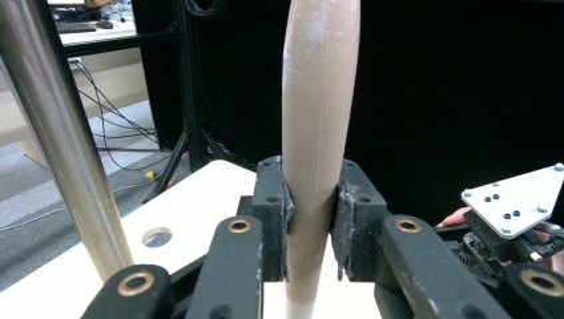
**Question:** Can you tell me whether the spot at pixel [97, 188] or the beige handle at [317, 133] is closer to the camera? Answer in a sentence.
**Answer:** The closer one is the beige handle at [317, 133].

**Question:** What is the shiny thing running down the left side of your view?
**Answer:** It is a smooth, silver metal pole.

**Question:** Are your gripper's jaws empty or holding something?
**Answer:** Holding something

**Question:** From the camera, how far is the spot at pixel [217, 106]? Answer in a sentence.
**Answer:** It's about 1.371 m away.

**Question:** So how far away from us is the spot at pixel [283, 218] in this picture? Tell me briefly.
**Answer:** Around 0.080 m.

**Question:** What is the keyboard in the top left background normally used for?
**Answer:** It is normally used for typing on a computer.

